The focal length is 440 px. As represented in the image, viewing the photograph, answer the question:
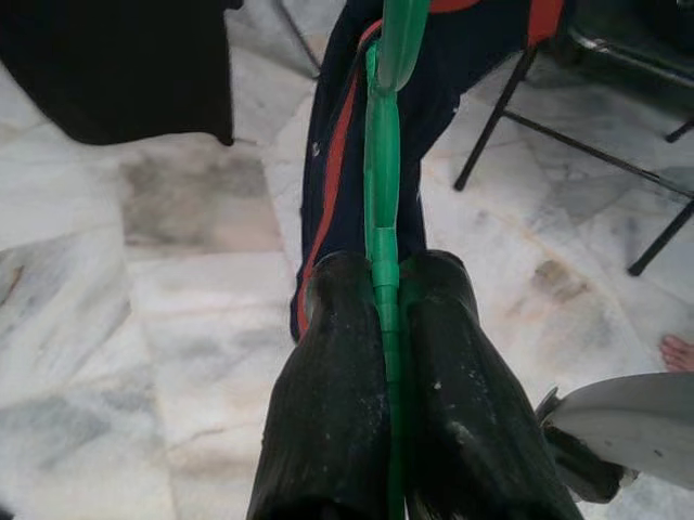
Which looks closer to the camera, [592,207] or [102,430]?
[102,430]

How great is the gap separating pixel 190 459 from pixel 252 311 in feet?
0.91

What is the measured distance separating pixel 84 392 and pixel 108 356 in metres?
0.07

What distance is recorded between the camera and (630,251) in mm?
956

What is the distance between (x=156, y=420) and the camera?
75.1 cm

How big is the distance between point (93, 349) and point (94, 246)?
216 mm

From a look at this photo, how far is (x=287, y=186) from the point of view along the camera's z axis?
3.177 ft

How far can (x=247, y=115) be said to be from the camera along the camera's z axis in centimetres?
104.5

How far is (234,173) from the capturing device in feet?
3.19

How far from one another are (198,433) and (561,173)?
97.3 cm

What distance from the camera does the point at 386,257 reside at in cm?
9.2

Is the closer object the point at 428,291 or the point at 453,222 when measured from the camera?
the point at 428,291

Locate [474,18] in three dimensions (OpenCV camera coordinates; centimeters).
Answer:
(4.8, -9.0, 15.8)

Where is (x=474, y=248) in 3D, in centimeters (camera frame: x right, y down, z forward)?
(27.8, -3.2, 93.1)

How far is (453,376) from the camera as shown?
0.198 ft

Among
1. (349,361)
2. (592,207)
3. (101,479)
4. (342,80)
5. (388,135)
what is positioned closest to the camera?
(349,361)

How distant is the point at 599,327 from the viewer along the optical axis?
2.873 ft

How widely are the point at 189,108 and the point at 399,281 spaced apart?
877mm

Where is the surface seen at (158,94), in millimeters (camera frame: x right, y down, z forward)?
(-346, -314, 799)

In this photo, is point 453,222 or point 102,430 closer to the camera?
point 102,430

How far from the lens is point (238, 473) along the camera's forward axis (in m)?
0.74

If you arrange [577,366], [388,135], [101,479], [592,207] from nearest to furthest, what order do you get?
1. [388,135]
2. [101,479]
3. [577,366]
4. [592,207]

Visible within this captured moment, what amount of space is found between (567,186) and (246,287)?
30.56 inches
